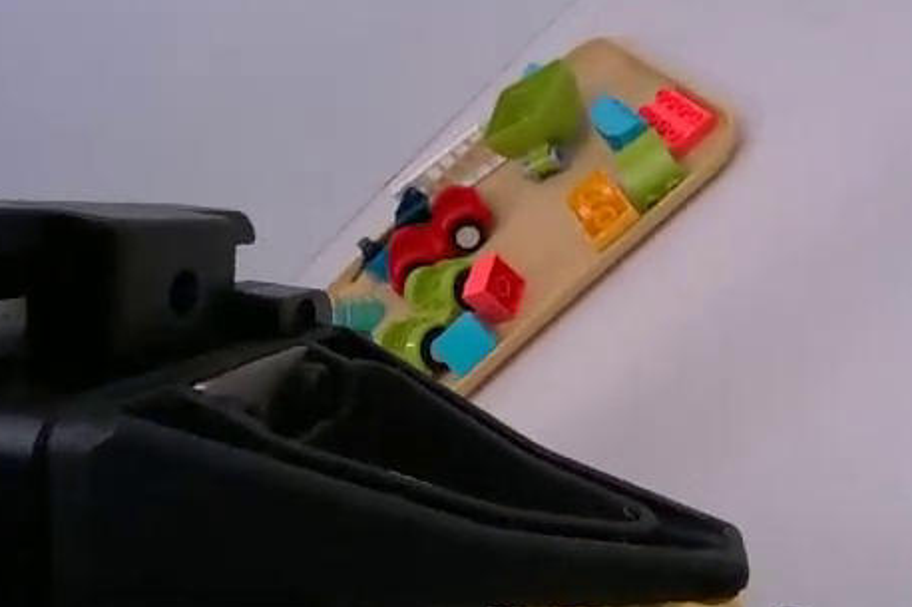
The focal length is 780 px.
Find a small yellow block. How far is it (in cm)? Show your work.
Location: (602, 207)
Opposite edges: (579, 225), (620, 193)
Apparent size = sqrt((620 - 579)**2 + (225 - 193)**2) = 52 px
Real size ~ 3.1 cm
Distance from the camera = focal length * real size / apparent size = 780 * 3.1 / 52 = 46.5 cm
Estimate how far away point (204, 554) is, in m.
0.081
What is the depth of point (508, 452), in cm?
12.2
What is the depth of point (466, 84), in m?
0.766
